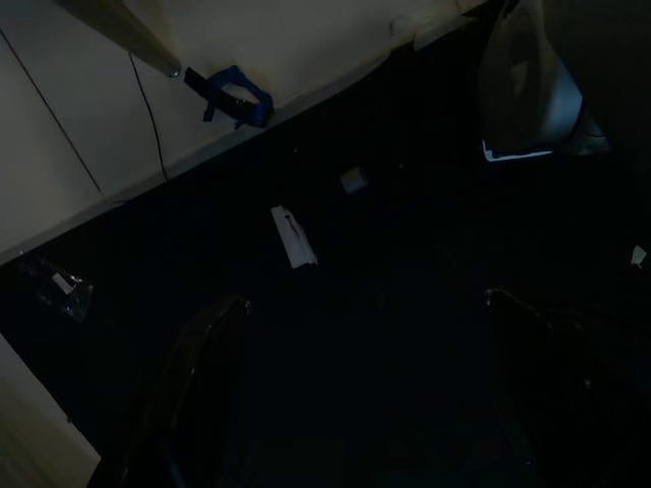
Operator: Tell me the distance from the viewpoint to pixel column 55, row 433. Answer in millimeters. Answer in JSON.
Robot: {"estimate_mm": 800}
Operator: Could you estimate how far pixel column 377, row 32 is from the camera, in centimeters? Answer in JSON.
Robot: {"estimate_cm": 52.3}
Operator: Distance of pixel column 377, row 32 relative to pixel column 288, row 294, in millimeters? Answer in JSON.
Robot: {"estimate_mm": 383}
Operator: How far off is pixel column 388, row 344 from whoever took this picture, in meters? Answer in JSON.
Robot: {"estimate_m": 0.634}
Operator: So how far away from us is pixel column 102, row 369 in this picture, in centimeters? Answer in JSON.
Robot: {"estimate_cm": 73.2}
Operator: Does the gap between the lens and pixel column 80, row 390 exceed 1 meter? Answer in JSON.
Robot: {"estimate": false}
